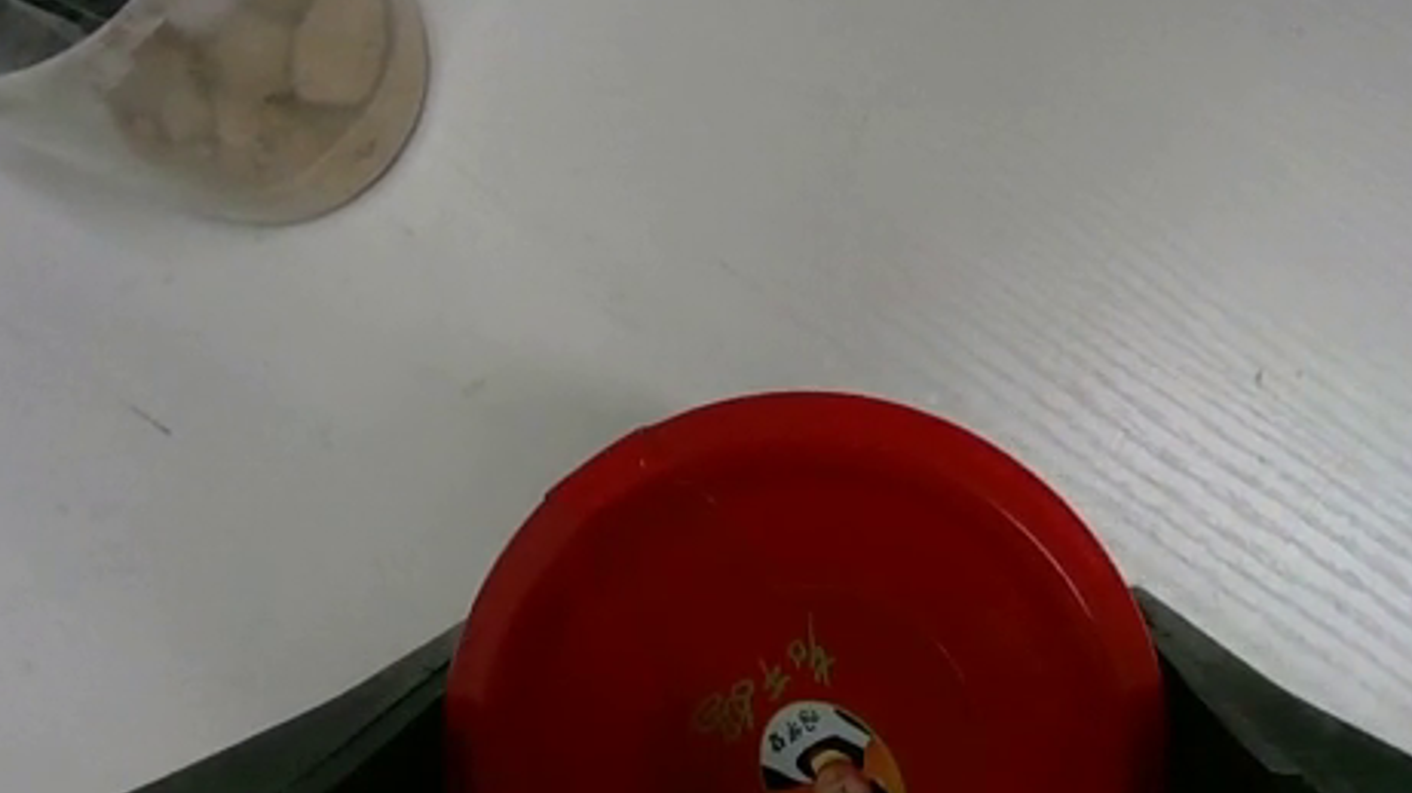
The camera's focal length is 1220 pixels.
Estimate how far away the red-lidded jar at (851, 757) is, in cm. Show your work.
True size ≈ 6.3 cm
Opposite edges: (451, 757), (1165, 757)
Size in the image = 1165 - 451 = 714 px
Depth = focal length × true size / size in the image = 1220 × 6.3 / 714 = 10.8 cm
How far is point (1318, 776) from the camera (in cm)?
8.7
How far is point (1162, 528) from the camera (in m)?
0.239
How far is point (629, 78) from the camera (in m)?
0.245
